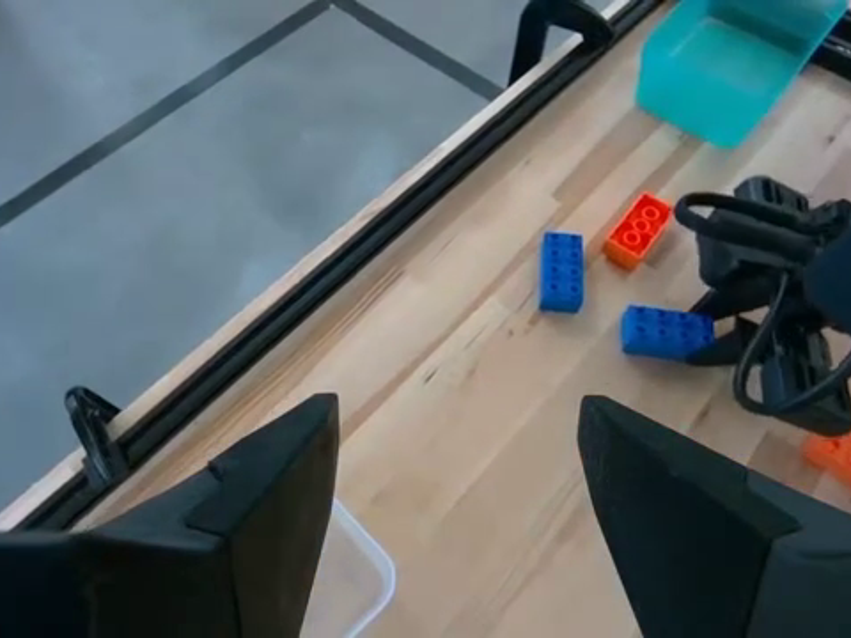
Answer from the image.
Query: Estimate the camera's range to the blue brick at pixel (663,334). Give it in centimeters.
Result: Roughly 42.6cm from the viewpoint.
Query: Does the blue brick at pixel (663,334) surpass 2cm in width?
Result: yep
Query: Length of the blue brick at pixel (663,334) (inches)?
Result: I'd say 2.5in.
